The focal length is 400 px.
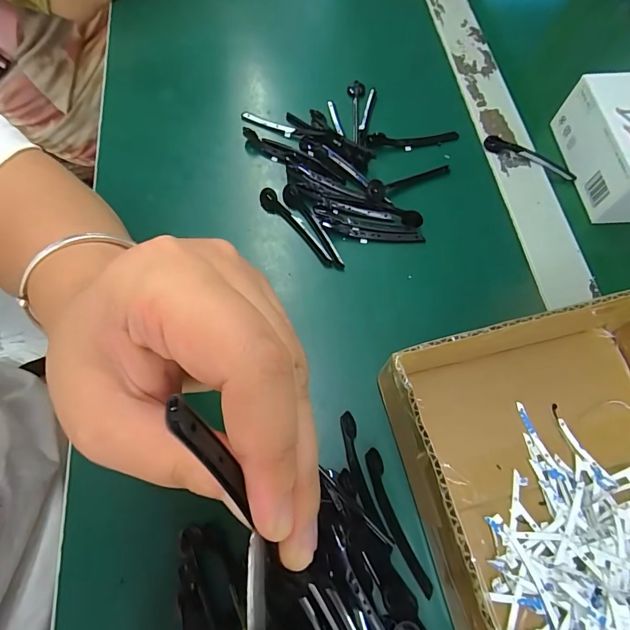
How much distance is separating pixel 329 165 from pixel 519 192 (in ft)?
0.473

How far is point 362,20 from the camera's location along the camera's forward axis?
418 millimetres

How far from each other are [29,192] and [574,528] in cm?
34.0

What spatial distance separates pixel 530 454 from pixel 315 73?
45.3cm

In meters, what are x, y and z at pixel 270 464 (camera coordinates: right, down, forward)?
(-0.010, 0.034, 0.091)

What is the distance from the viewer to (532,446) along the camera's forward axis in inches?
8.85

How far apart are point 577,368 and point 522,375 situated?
35mm

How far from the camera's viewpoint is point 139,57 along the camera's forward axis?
1.343 ft

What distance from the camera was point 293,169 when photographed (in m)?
0.297

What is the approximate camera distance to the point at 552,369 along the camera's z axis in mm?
243

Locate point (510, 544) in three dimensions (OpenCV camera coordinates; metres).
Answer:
(0.101, 0.119, 0.208)

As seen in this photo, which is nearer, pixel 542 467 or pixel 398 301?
pixel 542 467

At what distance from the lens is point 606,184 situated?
286mm

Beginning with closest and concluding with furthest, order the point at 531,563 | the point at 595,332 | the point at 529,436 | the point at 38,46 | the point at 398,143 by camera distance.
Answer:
the point at 531,563
the point at 529,436
the point at 595,332
the point at 398,143
the point at 38,46

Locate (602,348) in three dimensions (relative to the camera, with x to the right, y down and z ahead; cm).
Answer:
(17.7, 2.1, 24.8)

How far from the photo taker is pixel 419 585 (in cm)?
20.5

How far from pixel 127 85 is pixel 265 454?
464 mm

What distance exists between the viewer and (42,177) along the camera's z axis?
23.1 centimetres

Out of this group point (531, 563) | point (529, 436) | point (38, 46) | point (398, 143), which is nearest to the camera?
point (531, 563)

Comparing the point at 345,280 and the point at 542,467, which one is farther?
the point at 345,280

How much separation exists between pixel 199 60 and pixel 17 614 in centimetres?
51.4

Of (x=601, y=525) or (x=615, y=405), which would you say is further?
(x=615, y=405)

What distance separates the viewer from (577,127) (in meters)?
0.311
